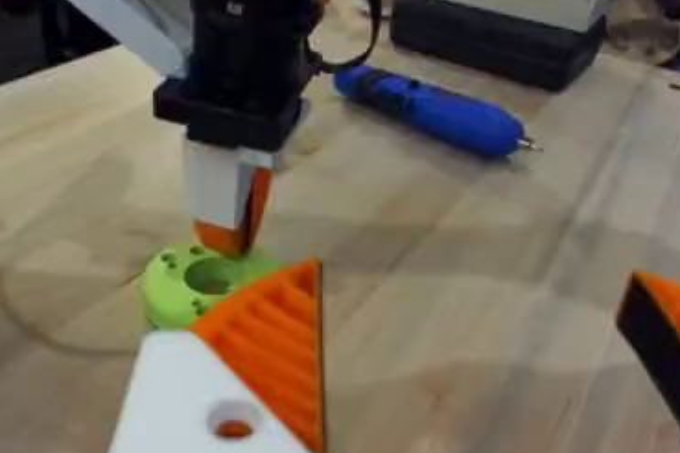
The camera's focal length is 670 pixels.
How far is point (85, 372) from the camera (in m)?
0.375
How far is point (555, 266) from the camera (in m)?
0.496
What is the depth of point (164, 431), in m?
0.127
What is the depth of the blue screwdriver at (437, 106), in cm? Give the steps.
Actual size ≈ 4.3 cm
Opposite edges: (428, 133), (443, 90)
Size in pixels = √((443 - 428)² + (133 - 90)²) = 46 px
Distance = focal length × actual size / size in pixels = 670 × 4.3 / 46 = 62.6 cm
